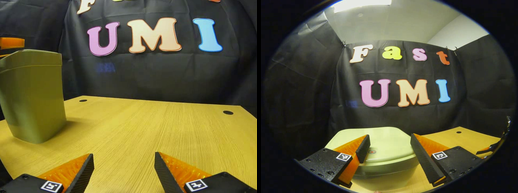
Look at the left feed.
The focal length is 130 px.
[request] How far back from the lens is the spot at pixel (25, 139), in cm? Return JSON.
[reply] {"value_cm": 28.6}
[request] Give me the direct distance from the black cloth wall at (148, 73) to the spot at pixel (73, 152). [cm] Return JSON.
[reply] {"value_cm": 70.6}
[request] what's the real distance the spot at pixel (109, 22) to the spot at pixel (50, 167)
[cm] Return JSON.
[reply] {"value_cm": 109.4}
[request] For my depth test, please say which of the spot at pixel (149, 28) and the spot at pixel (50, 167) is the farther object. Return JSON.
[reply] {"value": "spot at pixel (149, 28)"}
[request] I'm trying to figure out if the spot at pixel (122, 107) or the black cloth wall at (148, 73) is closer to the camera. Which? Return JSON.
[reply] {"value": "spot at pixel (122, 107)"}
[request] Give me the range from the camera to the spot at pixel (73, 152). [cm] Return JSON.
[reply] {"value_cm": 26.7}
